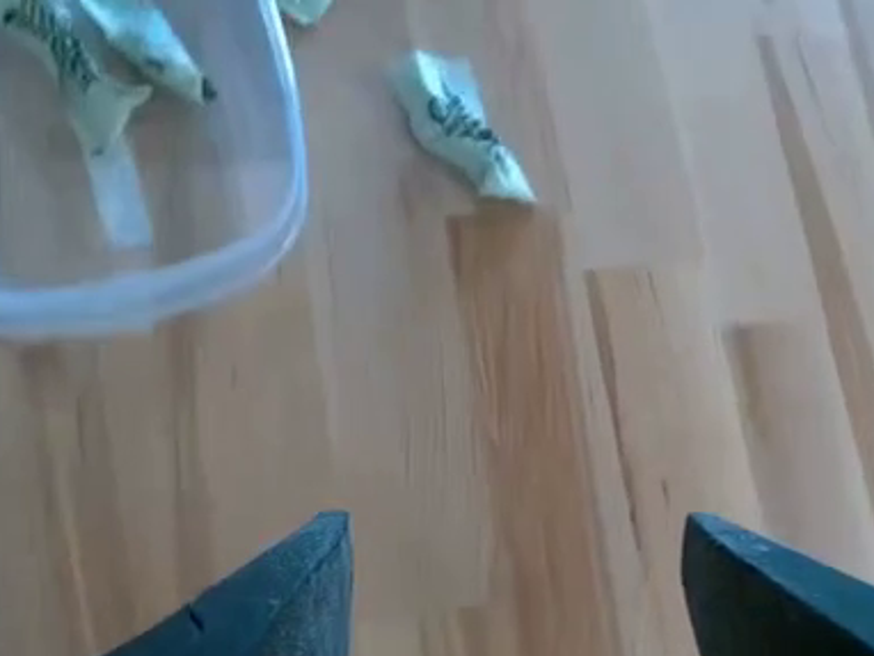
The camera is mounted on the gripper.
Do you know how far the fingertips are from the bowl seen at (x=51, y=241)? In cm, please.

around 16.5 cm

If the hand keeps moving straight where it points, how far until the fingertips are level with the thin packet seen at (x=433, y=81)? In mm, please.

around 160 mm

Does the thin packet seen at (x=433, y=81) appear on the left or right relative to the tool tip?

left

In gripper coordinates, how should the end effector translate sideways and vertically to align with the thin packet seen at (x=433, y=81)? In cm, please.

1.8 cm left / 7.2 cm up

